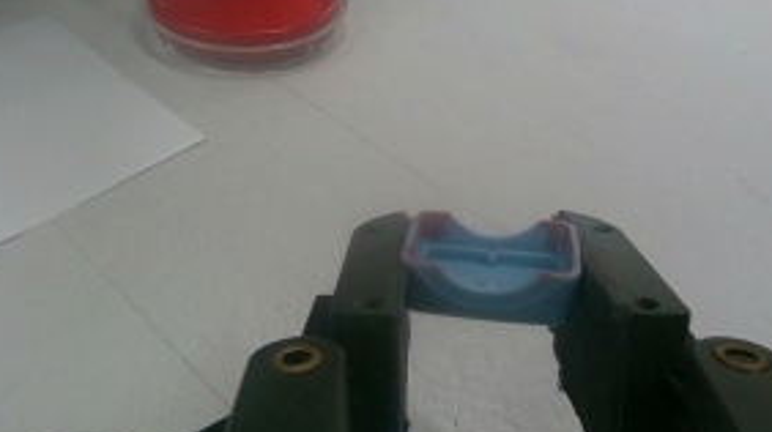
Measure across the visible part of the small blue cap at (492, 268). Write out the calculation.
Real size ≈ 2.3 cm
Edges: (405, 263), (580, 274)
Size in pixels = √((580 − 405)² + (274 − 263)²) = 175 px
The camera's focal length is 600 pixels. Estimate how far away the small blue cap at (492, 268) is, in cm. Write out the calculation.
Distance = focal length × real size / size in pixels = 600 × 2.3 / 175 = 7.9 cm
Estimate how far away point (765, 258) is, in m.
0.190
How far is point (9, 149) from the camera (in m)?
0.185
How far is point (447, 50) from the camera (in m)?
0.251
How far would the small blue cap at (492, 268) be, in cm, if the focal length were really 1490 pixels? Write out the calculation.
Distance = focal length × real size / size in pixels = 1490 × 2.3 / 175 = 19.6 cm
